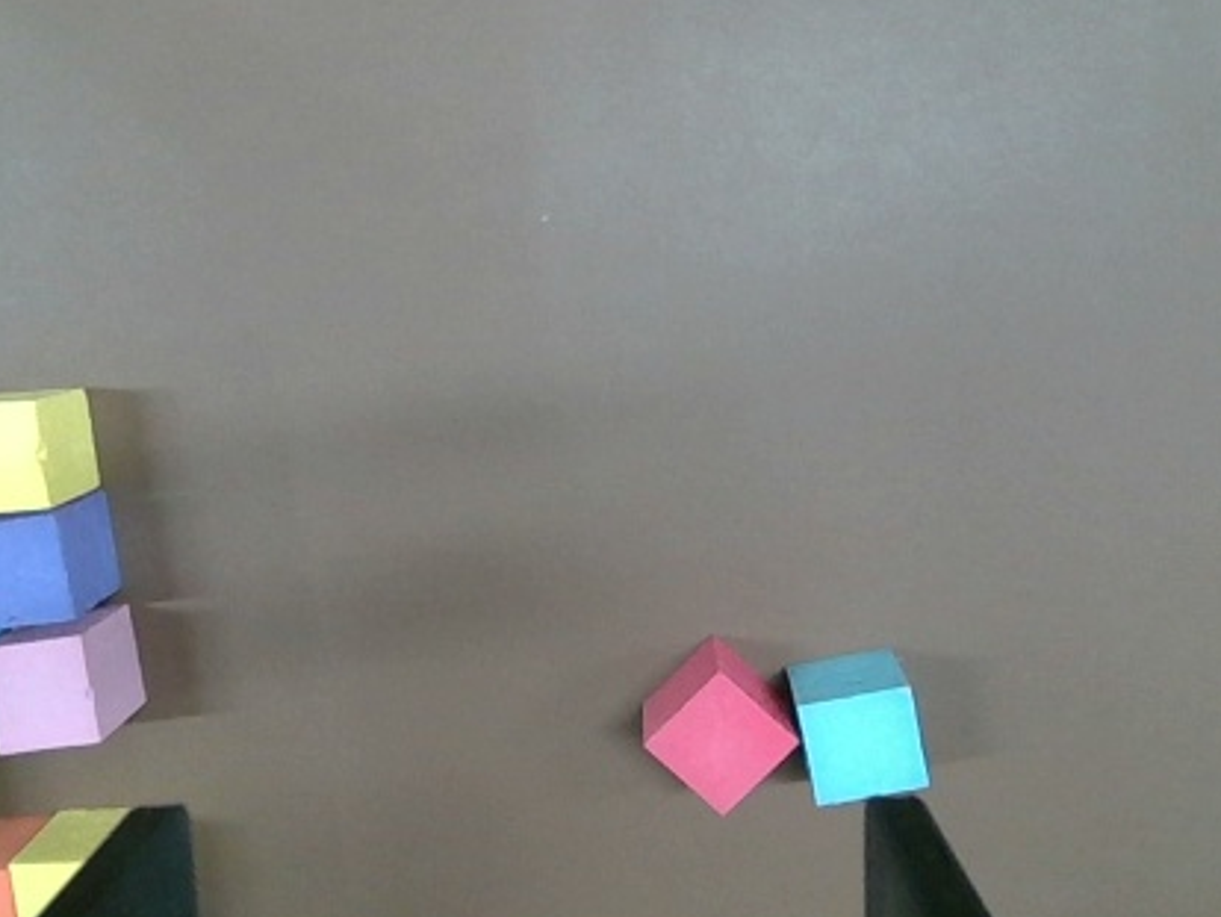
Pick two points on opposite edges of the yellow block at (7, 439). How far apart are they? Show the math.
True size: about 6.3 cm
Opposite edges: (1, 392), (18, 512)
Size in the image = sqrt((18 - 1)^2 + (512 - 392)^2) = 121 px
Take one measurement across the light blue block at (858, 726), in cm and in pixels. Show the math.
True size: about 6.2 cm
Opposite edges: (802, 737), (918, 716)
Size in the image = sqrt((918 - 802)^2 + (737 - 716)^2) = 118 px
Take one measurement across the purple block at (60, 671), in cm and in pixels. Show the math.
True size: about 6.7 cm
Opposite edges: (52, 627), (76, 745)
Size in the image = sqrt((76 - 52)^2 + (745 - 627)^2) = 120 px
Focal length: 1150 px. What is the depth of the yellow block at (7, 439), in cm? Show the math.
Distance from the camera = focal length * true size / size in the image = 1150 * 6.3 / 121 = 59.9 cm
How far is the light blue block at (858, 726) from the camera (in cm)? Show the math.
Distance from the camera = focal length * true size / size in the image = 1150 * 6.2 / 118 = 60.4 cm
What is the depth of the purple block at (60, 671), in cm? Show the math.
Distance from the camera = focal length * true size / size in the image = 1150 * 6.7 / 120 = 64.2 cm
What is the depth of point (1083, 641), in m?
0.648
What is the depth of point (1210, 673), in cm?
64.8
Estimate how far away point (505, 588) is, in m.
0.656
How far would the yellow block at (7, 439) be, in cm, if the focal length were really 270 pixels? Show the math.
Distance from the camera = focal length * true size / size in the image = 270 * 6.3 / 121 = 14.1 cm
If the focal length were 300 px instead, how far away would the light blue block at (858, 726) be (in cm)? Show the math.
Distance from the camera = focal length * true size / size in the image = 300 * 6.2 / 118 = 15.8 cm
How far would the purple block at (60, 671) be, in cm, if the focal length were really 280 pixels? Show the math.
Distance from the camera = focal length * true size / size in the image = 280 * 6.7 / 120 = 15.6 cm
